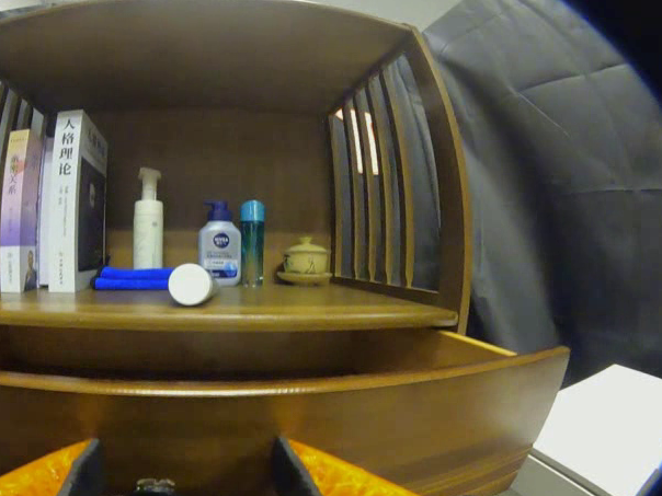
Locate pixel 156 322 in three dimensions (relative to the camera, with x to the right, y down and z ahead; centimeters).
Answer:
(-12.4, 6.1, 23.0)

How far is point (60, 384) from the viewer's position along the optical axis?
0.103m

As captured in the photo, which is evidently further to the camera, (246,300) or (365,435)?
(246,300)

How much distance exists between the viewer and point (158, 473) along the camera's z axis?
0.115 m

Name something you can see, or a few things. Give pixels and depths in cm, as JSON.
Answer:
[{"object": "blue cloth", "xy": [133, 275], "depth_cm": 39.7}, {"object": "drawer", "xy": [185, 420], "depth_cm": 12.1}, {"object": "countertop", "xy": [185, 318], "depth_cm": 23.9}]

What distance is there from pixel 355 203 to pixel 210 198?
244mm

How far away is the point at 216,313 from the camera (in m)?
0.257

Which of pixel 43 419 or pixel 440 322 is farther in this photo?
pixel 440 322

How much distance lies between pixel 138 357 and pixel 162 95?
1.582 feet

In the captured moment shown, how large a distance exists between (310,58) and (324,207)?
312 millimetres

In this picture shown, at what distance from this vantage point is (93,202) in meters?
0.419

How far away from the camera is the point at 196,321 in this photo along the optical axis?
0.241 m

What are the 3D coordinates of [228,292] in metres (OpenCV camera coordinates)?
(-0.116, 0.059, 0.395)

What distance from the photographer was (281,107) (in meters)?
0.619

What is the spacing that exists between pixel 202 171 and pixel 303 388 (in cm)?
54.2

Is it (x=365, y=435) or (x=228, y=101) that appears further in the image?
(x=228, y=101)

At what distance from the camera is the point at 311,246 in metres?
0.572

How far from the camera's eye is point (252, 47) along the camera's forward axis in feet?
1.336
